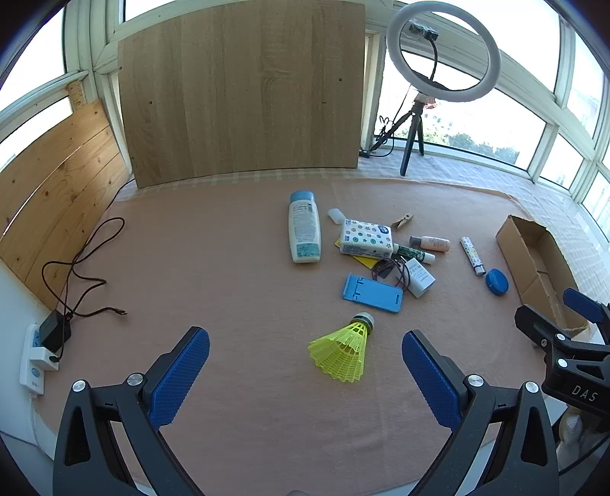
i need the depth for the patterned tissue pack ~323 millimeters
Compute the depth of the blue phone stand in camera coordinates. ~294 millimeters
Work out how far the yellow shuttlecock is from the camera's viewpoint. ~212 millimeters
